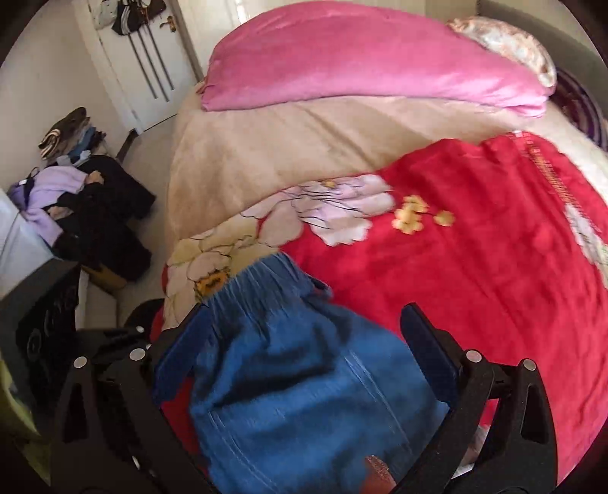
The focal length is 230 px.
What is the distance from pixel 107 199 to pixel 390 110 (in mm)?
1104

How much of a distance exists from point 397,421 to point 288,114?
1.472 ft

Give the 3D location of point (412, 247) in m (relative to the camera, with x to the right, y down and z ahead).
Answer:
(0.094, 0.004, 0.187)

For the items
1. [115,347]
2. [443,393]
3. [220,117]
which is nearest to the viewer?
[443,393]

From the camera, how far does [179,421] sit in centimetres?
12.5

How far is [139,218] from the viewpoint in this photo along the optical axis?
40.87 inches

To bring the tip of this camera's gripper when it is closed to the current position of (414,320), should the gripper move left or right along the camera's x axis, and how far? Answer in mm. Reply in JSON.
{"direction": "right", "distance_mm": 48}

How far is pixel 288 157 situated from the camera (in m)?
0.30

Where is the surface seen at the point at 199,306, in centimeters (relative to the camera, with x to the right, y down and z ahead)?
(-5.0, 3.0, 10.2)

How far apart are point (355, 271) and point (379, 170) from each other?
0.483 ft

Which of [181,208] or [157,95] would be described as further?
[157,95]

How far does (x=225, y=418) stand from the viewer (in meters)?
0.11

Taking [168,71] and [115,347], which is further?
[168,71]

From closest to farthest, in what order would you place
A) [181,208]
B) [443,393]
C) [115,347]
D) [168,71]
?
1. [443,393]
2. [115,347]
3. [181,208]
4. [168,71]

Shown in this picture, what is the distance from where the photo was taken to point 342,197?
222 mm

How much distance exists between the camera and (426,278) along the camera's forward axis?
169 mm

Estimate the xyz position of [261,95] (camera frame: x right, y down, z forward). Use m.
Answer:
(-0.085, -0.300, 0.401)

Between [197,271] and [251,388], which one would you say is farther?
[197,271]

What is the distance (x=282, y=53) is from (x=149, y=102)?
7.865 ft

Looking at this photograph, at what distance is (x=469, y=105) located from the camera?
14.90 inches

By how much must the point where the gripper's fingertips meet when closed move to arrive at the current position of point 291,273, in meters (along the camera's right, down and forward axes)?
(-0.008, -0.019, 0.008)

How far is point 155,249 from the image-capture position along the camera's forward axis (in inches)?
35.64

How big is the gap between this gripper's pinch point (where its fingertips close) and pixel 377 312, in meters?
0.06

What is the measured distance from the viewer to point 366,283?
0.17 metres

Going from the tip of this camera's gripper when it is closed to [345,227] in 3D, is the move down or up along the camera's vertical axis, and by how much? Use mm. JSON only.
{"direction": "up", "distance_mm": 50}

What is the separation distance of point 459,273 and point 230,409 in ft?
0.65

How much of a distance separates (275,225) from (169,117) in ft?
8.75
